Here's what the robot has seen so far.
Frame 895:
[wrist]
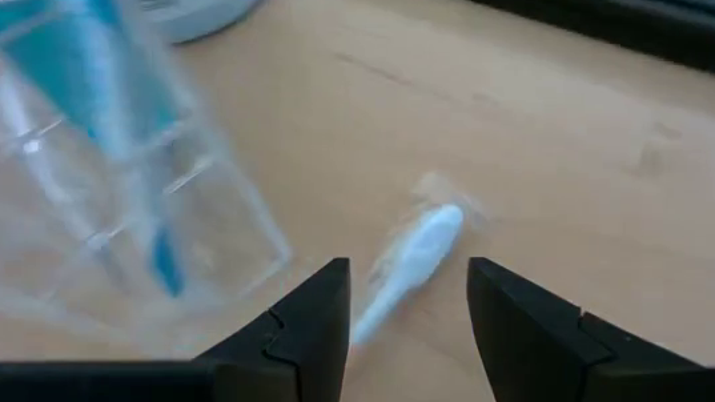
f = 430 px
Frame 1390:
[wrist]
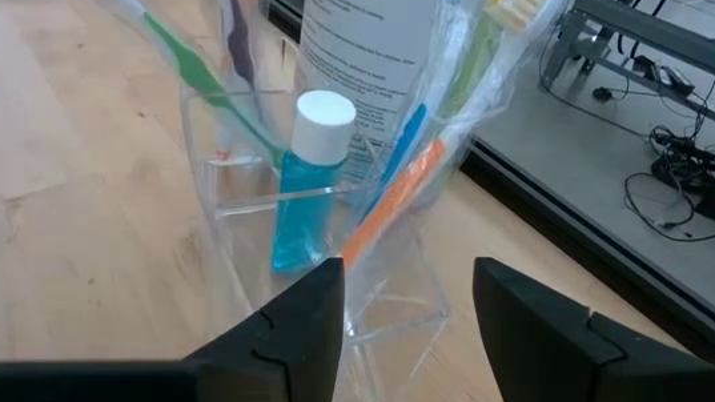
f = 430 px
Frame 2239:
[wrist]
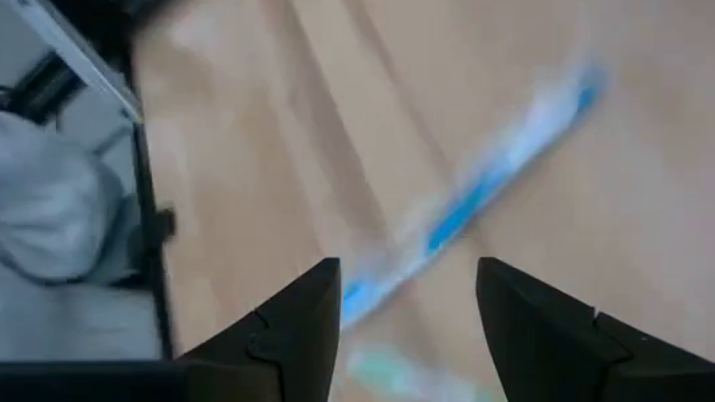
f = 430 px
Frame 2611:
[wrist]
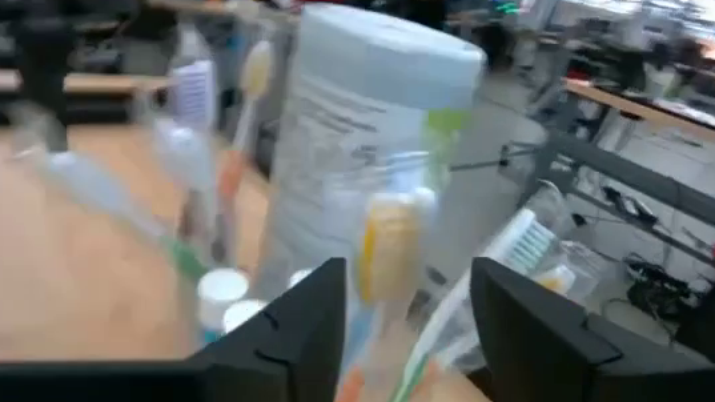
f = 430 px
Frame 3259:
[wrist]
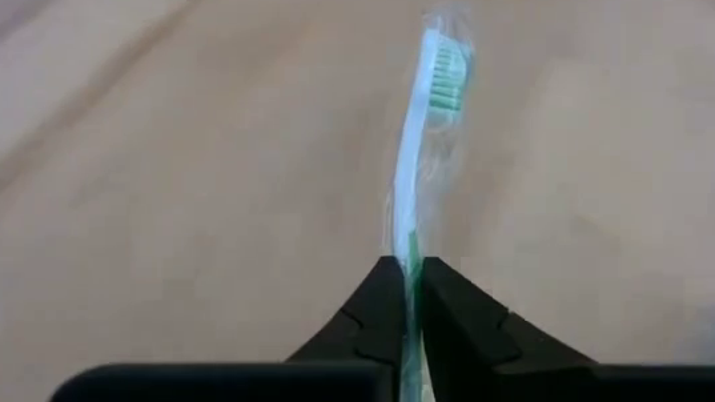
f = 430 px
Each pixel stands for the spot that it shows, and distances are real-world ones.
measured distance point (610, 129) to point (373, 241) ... 16.3 cm.
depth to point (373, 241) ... 19.3 cm.
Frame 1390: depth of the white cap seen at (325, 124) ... 15.6 cm.
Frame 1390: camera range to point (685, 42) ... 191.4 cm.
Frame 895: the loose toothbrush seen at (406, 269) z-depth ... 14.3 cm.
